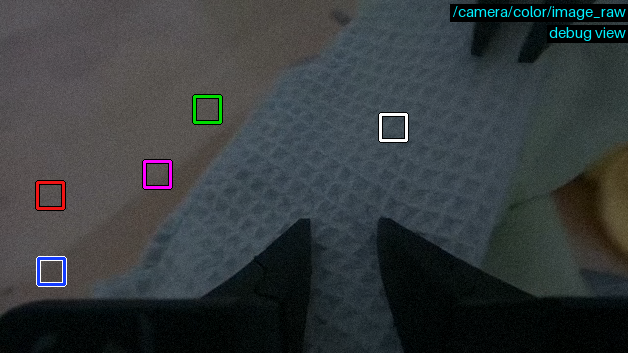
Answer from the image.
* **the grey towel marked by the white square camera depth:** 5.0 inches
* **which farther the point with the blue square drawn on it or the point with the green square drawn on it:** the point with the green square drawn on it
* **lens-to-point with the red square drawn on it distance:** 6.2 inches
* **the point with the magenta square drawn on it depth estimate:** 6.3 inches
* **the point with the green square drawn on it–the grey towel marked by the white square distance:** 4.3 inches
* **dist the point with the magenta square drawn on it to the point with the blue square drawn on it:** 2.4 inches
